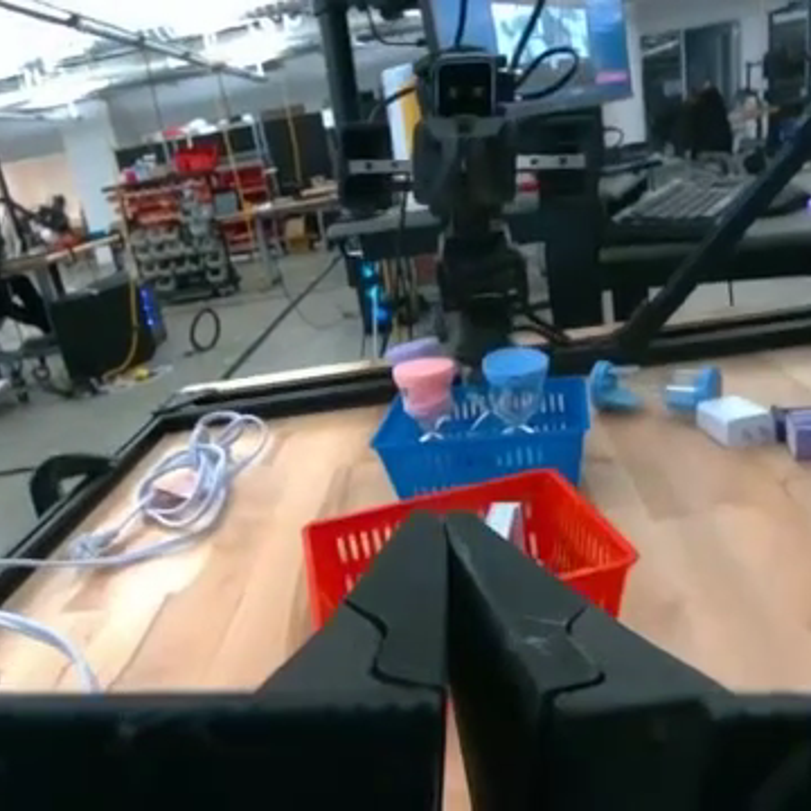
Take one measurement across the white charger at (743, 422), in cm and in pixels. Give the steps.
Actual span ≈ 5.4 cm
Edge pixels: (697, 422), (773, 422)
Span in pixels = 773 − 697 = 76 px
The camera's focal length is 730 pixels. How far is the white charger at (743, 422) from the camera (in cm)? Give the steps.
Distance from the camera = focal length × actual span / span in pixels = 730 × 5.4 / 76 = 51.9 cm
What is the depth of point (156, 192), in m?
4.911
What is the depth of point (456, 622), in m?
0.087
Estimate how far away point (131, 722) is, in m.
0.035
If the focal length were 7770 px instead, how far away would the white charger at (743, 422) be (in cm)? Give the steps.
Distance from the camera = focal length × actual span / span in pixels = 7770 × 5.4 / 76 = 552.1 cm
